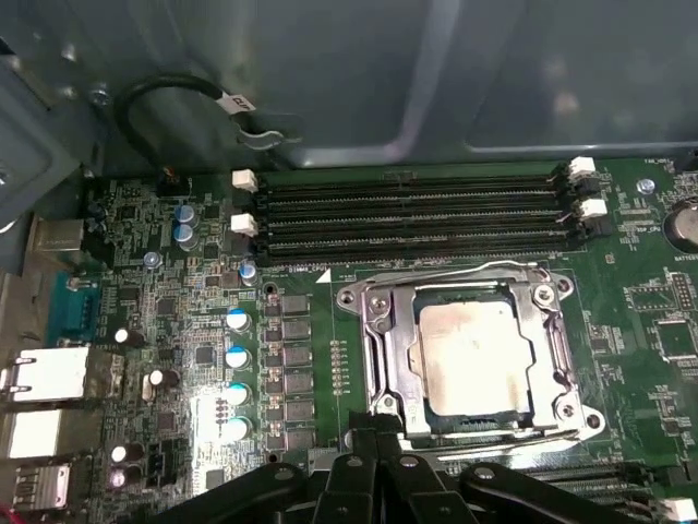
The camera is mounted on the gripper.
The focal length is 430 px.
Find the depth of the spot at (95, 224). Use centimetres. about 18.6cm
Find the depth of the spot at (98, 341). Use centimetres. about 17.5cm
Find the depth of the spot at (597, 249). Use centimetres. about 19.6cm
